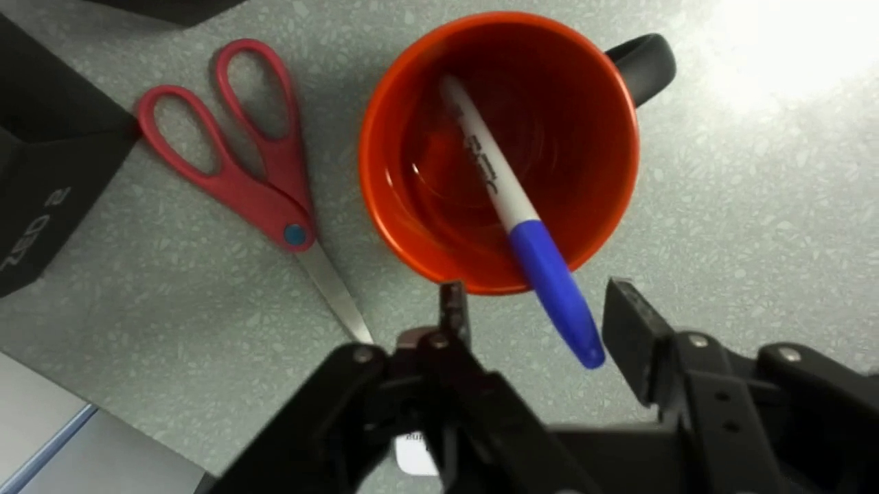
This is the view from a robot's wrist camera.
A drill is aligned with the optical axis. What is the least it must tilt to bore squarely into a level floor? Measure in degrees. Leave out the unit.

17

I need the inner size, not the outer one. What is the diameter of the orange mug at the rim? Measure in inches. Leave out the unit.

3.1

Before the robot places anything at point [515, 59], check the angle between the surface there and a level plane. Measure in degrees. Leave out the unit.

82

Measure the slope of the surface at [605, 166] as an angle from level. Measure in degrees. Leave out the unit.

84

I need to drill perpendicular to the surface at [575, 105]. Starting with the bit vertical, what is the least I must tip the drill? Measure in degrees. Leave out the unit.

82

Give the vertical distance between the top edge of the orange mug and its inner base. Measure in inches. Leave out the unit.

3.1

